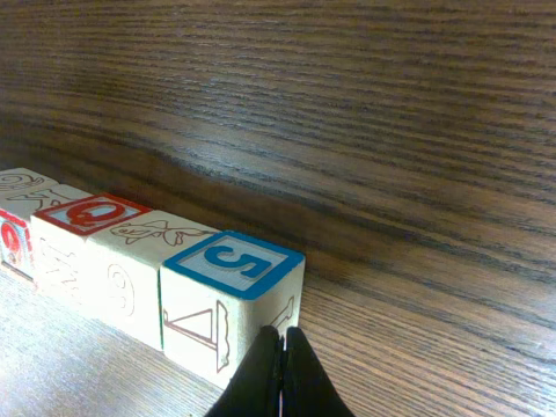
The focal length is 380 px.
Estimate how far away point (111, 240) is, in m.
0.110
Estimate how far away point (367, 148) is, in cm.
9.2
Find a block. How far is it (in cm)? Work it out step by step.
Location: (232, 278)
Opposite edges: (219, 386), (236, 231)
Apparent size = sqrt((236 - 219)^2 + (386 - 231)^2) = 156 px
Physical size: about 4.3 cm
Depth = focal length * physical size / apparent size = 380 * 4.3 / 156 = 10.5 cm
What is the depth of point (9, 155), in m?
0.177
